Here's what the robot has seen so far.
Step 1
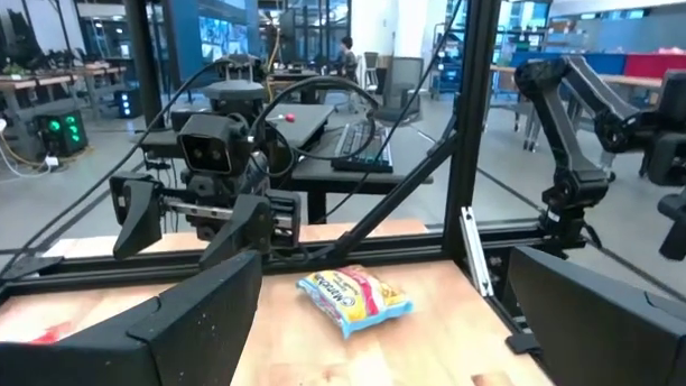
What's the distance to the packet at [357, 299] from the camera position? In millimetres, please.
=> 488
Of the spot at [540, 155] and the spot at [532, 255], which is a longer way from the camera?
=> spot at [540, 155]
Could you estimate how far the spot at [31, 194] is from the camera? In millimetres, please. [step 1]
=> 3081
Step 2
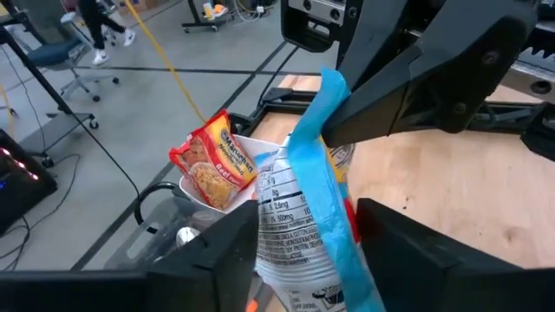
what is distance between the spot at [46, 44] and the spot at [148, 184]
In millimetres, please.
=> 2356
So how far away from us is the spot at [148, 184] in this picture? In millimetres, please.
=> 1890
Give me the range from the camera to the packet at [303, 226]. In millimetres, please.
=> 92
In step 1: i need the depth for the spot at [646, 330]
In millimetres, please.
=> 61
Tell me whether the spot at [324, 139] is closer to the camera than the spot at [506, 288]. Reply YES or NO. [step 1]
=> NO.
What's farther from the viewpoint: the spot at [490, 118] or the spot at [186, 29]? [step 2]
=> spot at [186, 29]
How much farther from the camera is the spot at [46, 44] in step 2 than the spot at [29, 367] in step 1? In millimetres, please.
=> 2907
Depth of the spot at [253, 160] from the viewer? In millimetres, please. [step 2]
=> 512
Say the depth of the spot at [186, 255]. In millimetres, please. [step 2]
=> 63
